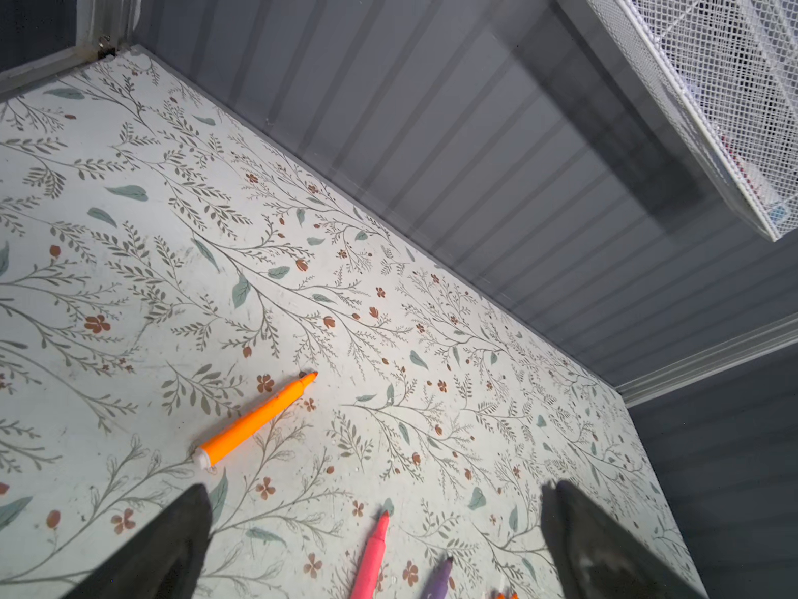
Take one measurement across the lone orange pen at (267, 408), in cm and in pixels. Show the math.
Real size: about 11.6 cm
Opposite edges: (198, 463), (315, 371)
Size in pixels = sqrt((315 - 198)^2 + (463 - 371)^2) = 149 px
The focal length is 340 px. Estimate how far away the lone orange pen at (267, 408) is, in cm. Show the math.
Distance from the camera = focal length * real size / size in pixels = 340 * 11.6 / 149 = 26.5 cm
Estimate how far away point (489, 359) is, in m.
0.551
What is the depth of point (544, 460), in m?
0.499
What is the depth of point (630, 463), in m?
0.665
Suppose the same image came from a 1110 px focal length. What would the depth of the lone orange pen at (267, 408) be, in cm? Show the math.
Distance from the camera = focal length * real size / size in pixels = 1110 * 11.6 / 149 = 86.4 cm
